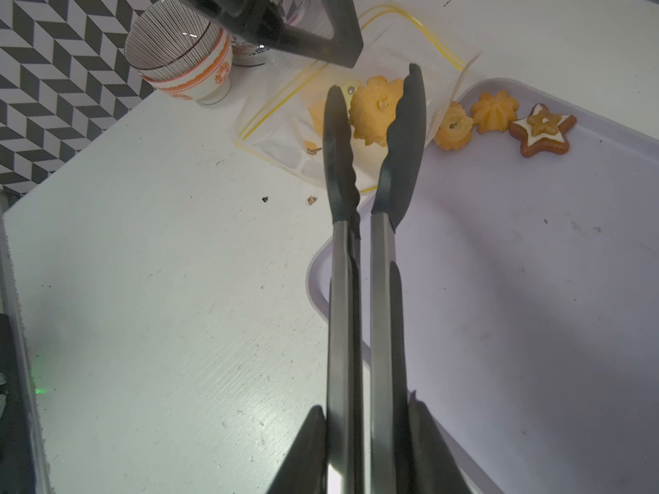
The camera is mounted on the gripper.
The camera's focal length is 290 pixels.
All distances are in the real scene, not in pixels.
**What's the spatial distance between the spot at (561, 373) and the spot at (94, 291)?**
Approx. 43.8 centimeters.

**Can you tell me which is farther away, the spot at (314, 301) or the spot at (561, 373)?**
The spot at (314, 301).

**How far away from the viewer does the spot at (117, 343) sit?**
Approx. 29.1 centimeters.

